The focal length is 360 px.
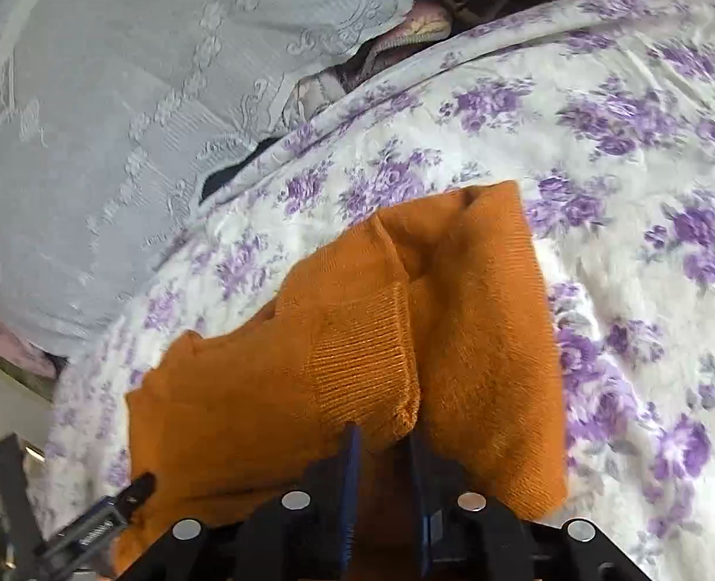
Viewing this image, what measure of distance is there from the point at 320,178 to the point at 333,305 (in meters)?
0.155

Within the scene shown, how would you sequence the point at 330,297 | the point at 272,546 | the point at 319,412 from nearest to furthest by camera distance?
1. the point at 272,546
2. the point at 319,412
3. the point at 330,297

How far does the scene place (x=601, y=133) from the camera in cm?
14.9

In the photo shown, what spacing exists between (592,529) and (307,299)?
156 mm

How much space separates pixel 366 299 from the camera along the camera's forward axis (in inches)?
6.03

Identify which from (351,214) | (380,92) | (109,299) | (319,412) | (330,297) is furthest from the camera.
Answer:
(109,299)

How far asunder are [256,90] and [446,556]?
519 mm

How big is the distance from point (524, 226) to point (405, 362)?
65 millimetres

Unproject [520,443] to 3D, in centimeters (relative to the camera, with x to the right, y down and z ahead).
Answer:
(4.1, 3.8, 7.8)

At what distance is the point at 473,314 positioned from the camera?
0.354 feet

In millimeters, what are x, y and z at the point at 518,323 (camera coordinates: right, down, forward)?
(48, 9, 99)

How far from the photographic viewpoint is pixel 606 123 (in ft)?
0.486

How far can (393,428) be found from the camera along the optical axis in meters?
0.109

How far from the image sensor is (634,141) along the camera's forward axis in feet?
0.439

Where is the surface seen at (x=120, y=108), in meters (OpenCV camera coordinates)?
(-0.381, -0.308, 0.430)

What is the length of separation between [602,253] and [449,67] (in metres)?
0.203

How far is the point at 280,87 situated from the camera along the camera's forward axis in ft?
1.383

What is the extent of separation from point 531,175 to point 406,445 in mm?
151

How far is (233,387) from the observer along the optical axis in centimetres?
17.1

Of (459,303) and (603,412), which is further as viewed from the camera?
(459,303)

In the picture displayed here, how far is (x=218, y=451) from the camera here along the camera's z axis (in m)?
0.158

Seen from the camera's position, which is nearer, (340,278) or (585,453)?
(585,453)

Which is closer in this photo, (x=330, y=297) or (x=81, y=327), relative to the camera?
(x=330, y=297)
